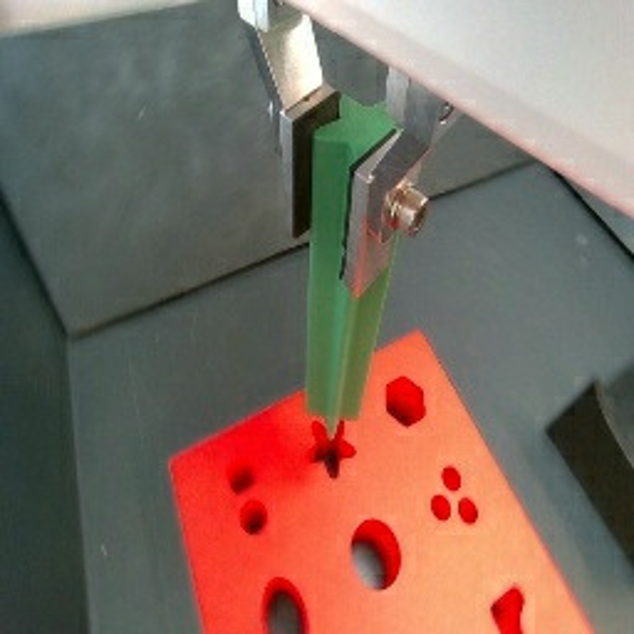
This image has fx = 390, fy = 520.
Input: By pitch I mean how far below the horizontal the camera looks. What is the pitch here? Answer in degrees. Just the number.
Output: 53
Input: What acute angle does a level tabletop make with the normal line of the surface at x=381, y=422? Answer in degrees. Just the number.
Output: 89
